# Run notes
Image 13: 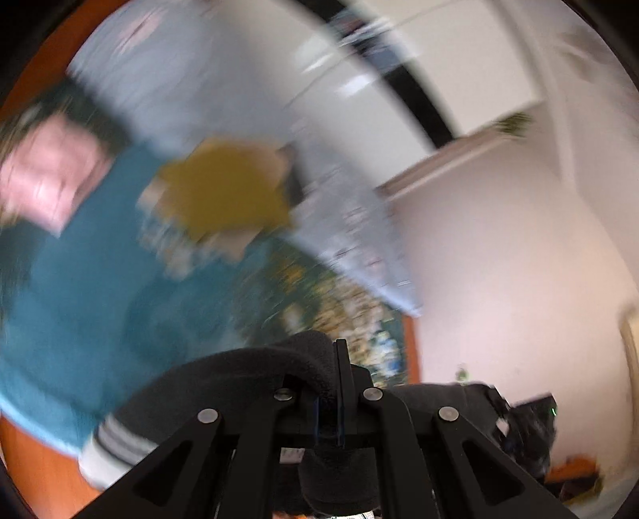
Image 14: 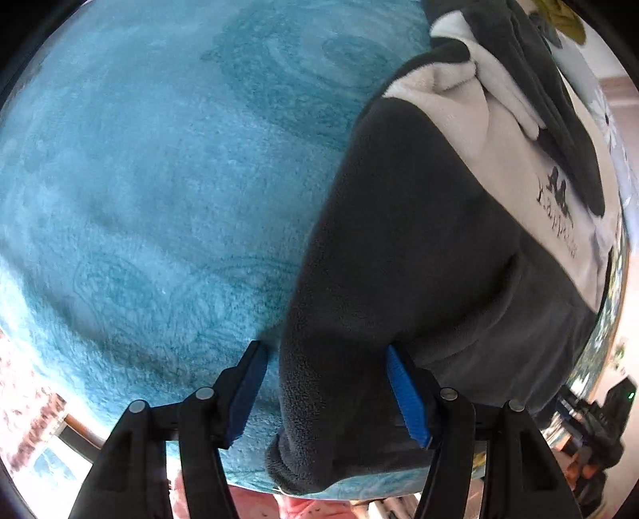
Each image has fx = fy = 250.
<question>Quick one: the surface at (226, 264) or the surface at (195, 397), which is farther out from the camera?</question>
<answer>The surface at (226, 264).</answer>
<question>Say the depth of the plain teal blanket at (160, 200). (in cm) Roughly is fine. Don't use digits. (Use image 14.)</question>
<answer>Ten centimetres.</answer>
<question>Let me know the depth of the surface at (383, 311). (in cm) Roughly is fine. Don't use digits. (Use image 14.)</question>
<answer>Eleven centimetres.</answer>
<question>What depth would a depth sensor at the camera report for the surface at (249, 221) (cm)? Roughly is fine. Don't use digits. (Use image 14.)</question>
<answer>Eleven centimetres.</answer>
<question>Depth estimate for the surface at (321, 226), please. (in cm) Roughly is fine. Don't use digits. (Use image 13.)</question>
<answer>Ninety-four centimetres.</answer>
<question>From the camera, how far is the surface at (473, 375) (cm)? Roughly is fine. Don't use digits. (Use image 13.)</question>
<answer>One hundred thirty-two centimetres.</answer>
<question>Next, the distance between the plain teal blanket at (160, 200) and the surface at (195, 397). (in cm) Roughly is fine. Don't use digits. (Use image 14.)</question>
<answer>Nine centimetres.</answer>
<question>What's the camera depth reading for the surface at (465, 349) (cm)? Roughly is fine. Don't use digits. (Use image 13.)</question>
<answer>One hundred forty-one centimetres.</answer>
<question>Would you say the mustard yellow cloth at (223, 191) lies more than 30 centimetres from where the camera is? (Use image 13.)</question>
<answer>Yep.</answer>
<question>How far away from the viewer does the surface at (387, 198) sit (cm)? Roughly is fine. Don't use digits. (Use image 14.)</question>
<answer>Ten centimetres.</answer>
